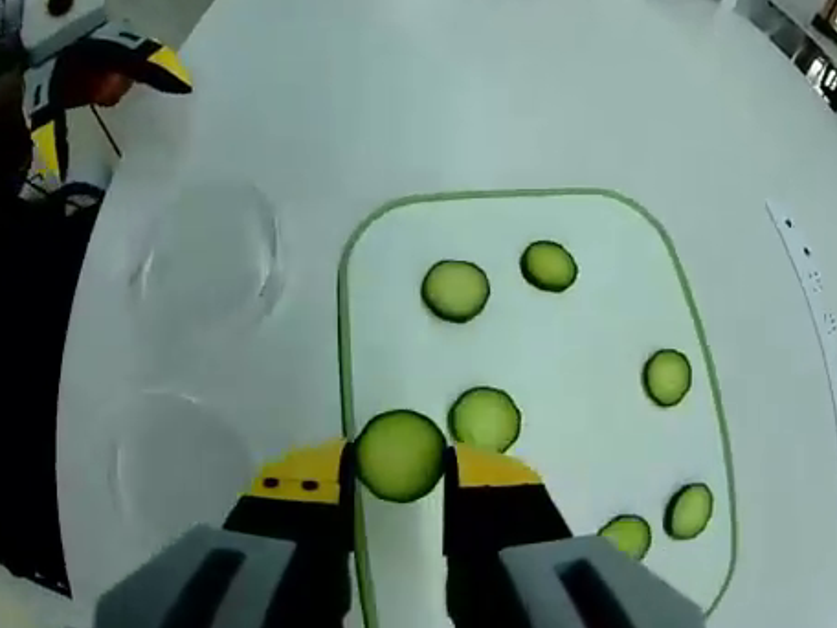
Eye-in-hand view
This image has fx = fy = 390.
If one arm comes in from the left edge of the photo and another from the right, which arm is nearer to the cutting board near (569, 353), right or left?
Right.

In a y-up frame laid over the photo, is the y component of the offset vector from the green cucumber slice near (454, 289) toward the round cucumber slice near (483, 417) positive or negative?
Negative.

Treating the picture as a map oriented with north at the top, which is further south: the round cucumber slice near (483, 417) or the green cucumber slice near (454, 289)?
The round cucumber slice.

